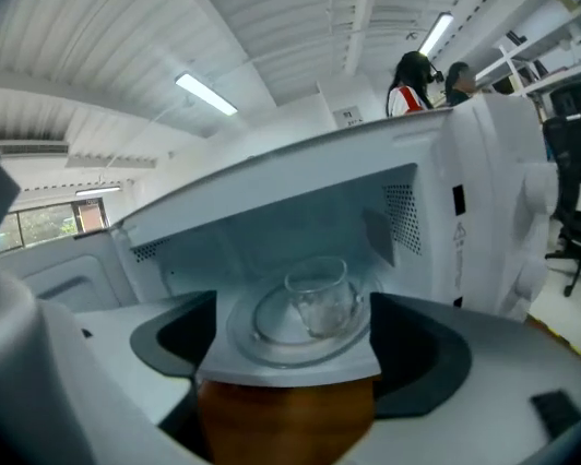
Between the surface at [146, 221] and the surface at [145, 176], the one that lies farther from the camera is the surface at [145, 176].
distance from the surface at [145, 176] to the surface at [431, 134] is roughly 577 cm
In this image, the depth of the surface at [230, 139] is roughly 299 cm.
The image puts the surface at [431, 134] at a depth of 7 cm.
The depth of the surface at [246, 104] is 246 cm.
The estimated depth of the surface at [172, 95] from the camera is 160 cm.
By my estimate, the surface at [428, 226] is 10 cm from the camera.
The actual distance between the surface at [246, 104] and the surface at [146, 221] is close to 340 cm.
